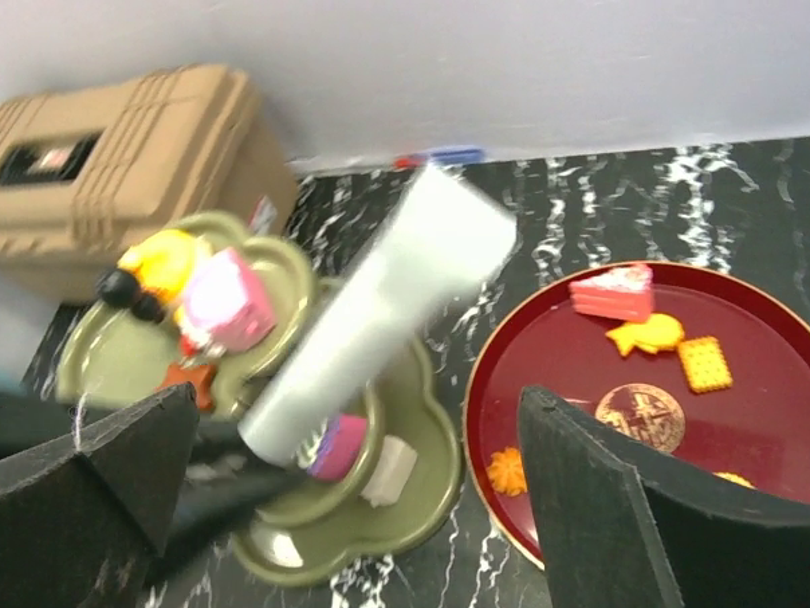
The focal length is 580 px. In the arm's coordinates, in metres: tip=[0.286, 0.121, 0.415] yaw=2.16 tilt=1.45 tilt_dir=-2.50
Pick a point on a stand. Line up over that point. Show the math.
Stand: at (411, 503)
Spot straight below the gripper: (555, 597)
Offset right in the picture ≈ -0.117 m
Offset up in the picture ≈ 0.086 m
Picture right, in the arm's axes = (cos(yaw), sin(yaw)) = (cos(2.16), sin(2.16)) = (-0.556, 0.831)
Picture up, in the arm's axes = (-sin(yaw), cos(yaw)) = (-0.831, -0.556)
Move = offset right × picture right + offset up × picture up = -0.117 × (-0.556, 0.831) + 0.086 × (-0.831, -0.556) = (-0.006, -0.145) m
New position = tip + move = (0.286, 0.121) + (-0.006, -0.145) = (0.280, -0.024) m
Distance to move = √((-0.006)² + (-0.145)²) = 0.145 m
Already lined up (within 0.02 m)? 0.145 ≥ 0.02, so no
